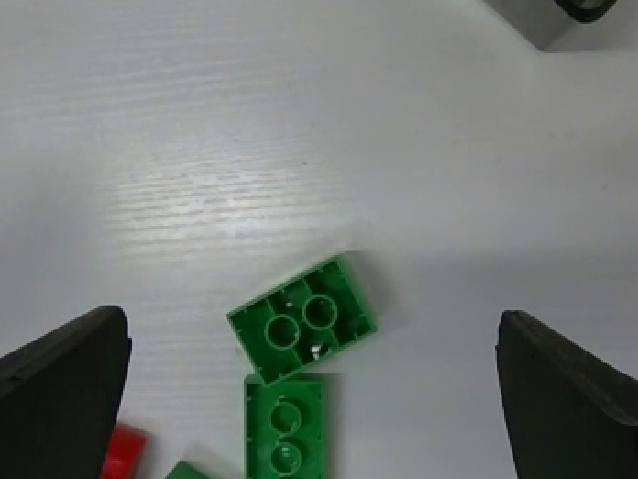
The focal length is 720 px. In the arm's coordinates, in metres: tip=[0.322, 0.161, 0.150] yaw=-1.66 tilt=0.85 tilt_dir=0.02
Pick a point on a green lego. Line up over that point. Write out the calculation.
Green lego: pixel (314, 314)
Where the gripper would land: (367, 276)
Error right in the image ≈ -0.019 m
Error up in the image ≈ -0.014 m
Image right, in the arm's axes = (cos(yaw), sin(yaw)) = (cos(-1.66), sin(-1.66)) = (-0.089, -0.996)
Image up, in the arm's axes = (-sin(yaw), cos(yaw)) = (0.996, -0.089)
Move = error right * image right + error up * image up = -0.019 * (-0.089, -0.996) + (-0.014) * (0.996, -0.089) = (-0.012, 0.020) m
Goal = tip + move = (0.322, 0.161) + (-0.012, 0.020) = (0.310, 0.181) m
Length of the move = sqrt((-0.012)^2 + 0.020^2) = 0.023 m
Already lined up (within 0.02 m)? 0.023 >= 0.02, so no
